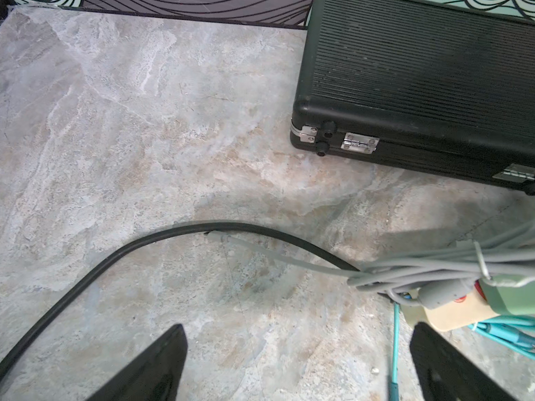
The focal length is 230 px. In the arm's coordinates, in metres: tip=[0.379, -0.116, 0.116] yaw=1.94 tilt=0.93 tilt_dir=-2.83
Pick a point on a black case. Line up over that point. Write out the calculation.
Black case: at (437, 81)
Spot straight below the gripper: (289, 325)
Offset right in the image ≈ 0.144 m
Offset up in the image ≈ 0.203 m
Image right, in the arm's axes = (cos(yaw), sin(yaw)) = (cos(1.94), sin(1.94)) = (-0.361, 0.933)
Image up, in the arm's axes = (-sin(yaw), cos(yaw)) = (-0.933, -0.361)
Move = offset right · image right + offset up · image up = 0.144 · (-0.361, 0.933) + 0.203 · (-0.933, -0.361) = (-0.241, 0.061) m
Goal = tip + move = (0.379, -0.116) + (-0.241, 0.061) = (0.138, -0.055) m
Length of the move = √((-0.241)² + 0.061²) = 0.249 m
Lined up to begin with (within 0.02 m)? 0.249 ≥ 0.02, so no
